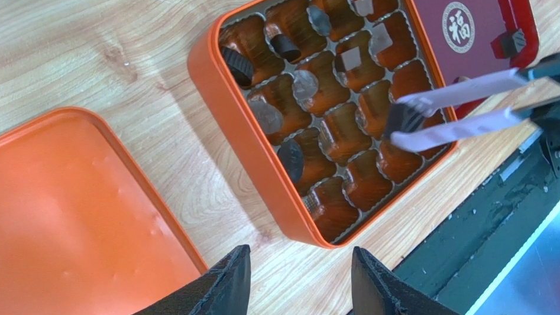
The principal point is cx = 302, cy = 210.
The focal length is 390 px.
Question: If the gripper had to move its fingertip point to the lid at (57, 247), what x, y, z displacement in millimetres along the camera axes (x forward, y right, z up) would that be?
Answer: (100, -160, -5)

